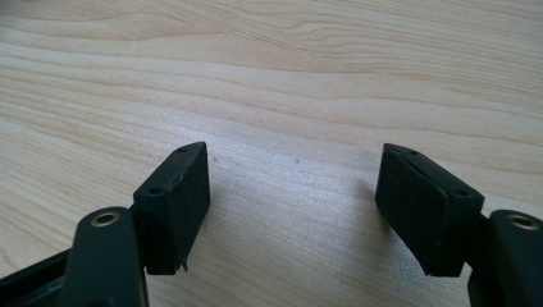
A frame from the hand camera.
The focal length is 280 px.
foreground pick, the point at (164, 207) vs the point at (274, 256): point at (164, 207)
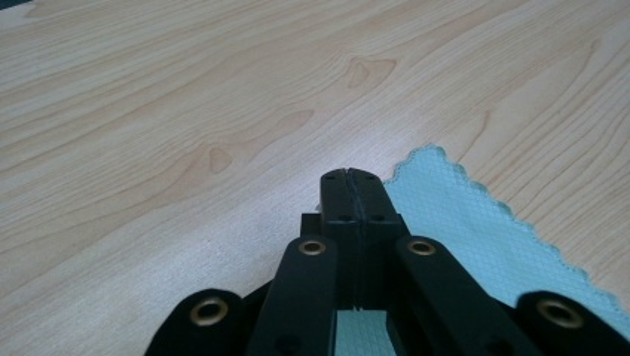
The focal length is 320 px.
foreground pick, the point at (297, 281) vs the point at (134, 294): point at (297, 281)
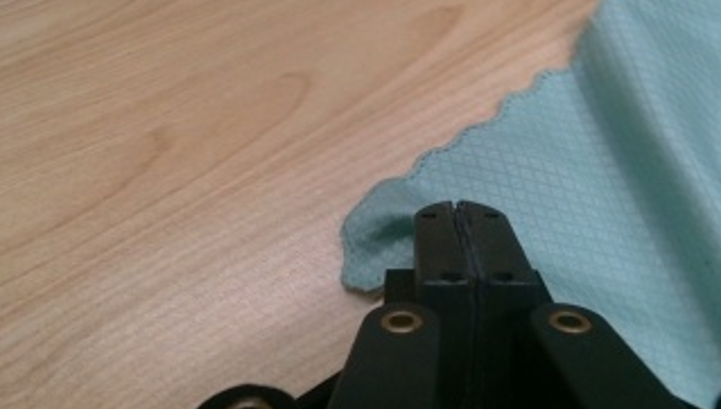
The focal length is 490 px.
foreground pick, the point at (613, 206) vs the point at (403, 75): point at (613, 206)
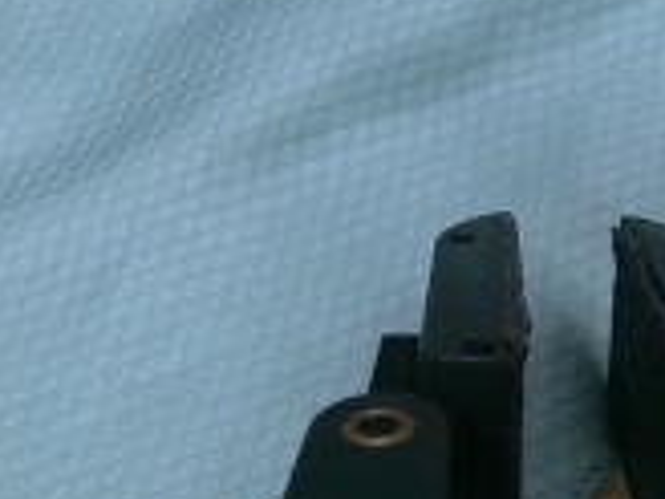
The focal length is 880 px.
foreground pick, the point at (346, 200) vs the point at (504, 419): point at (504, 419)
